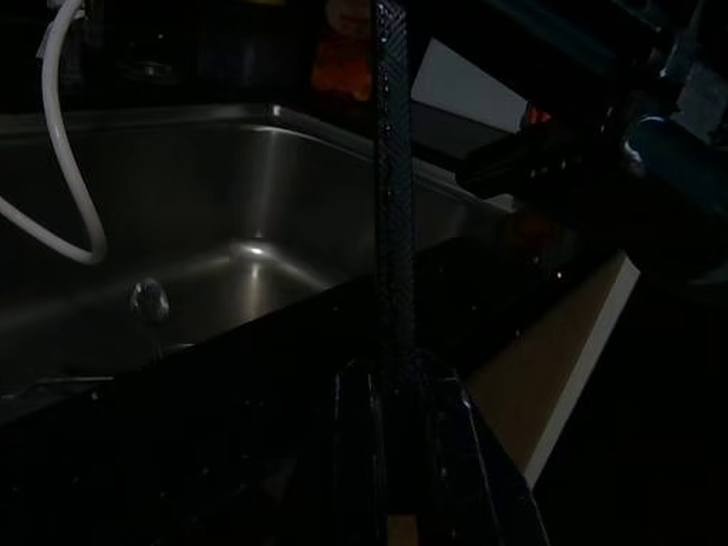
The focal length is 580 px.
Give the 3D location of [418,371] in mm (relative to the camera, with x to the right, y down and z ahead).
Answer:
(9, 16, 93)

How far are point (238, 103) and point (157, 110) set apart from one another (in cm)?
11.7

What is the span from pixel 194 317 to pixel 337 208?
21.0cm

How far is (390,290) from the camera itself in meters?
0.094

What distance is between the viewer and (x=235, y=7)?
0.680 meters

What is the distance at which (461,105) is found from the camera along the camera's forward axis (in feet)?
2.775

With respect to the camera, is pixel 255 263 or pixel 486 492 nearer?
pixel 486 492

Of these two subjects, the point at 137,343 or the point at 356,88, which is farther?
the point at 356,88

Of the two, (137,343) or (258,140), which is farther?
(258,140)

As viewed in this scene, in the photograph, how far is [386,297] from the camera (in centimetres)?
9.4

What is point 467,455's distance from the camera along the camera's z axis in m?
0.078

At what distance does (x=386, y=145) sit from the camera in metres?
0.094

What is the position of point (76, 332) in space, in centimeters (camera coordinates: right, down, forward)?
(-28.9, 5.9, 57.1)

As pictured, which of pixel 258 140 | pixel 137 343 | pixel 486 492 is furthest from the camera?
pixel 258 140

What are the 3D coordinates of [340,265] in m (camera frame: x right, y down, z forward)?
(-0.029, -0.009, 0.709)

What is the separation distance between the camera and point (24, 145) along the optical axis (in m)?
0.503

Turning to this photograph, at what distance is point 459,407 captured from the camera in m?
0.087

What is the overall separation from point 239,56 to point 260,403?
1.956 feet

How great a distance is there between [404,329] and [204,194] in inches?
24.71

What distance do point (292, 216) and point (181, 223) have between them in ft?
0.445

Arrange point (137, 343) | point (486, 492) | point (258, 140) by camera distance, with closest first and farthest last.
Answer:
point (486, 492)
point (137, 343)
point (258, 140)

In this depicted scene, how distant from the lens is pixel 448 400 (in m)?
0.088

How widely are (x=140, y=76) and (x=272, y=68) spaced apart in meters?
0.182
